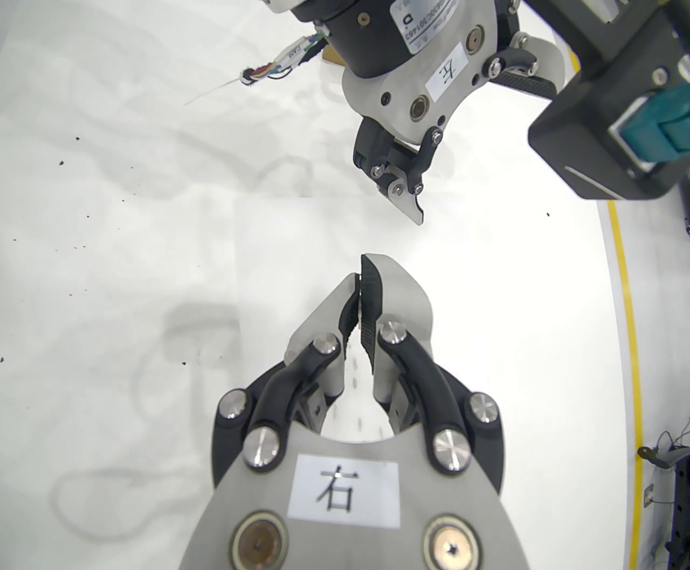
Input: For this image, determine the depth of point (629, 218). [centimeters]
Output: 154.4 centimeters.
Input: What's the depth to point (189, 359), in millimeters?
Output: 165 millimeters.
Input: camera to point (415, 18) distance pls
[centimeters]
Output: 9.6 centimeters.
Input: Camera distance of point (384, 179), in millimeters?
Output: 157 millimeters.
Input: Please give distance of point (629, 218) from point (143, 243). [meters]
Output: 2.388 meters.
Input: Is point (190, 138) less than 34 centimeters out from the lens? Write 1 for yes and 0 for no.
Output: 1
